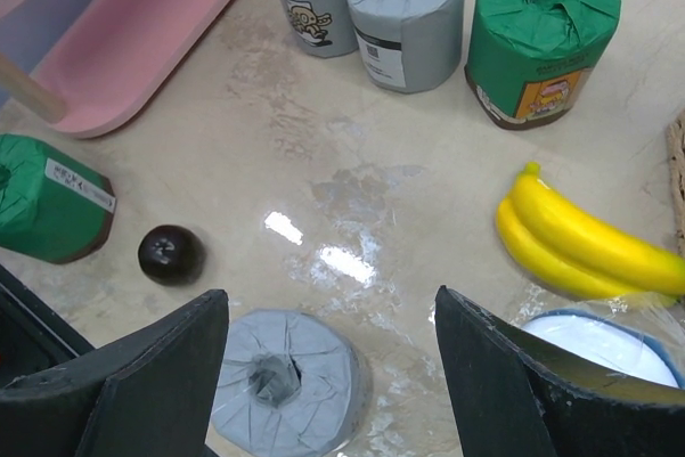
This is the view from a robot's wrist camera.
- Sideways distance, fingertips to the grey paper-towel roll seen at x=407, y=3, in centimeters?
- Right 6.5 cm
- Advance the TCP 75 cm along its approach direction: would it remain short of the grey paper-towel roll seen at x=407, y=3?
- No
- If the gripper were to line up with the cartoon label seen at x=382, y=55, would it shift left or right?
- Right
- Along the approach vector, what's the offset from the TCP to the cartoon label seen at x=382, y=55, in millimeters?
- 340 mm
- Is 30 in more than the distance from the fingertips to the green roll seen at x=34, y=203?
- Yes
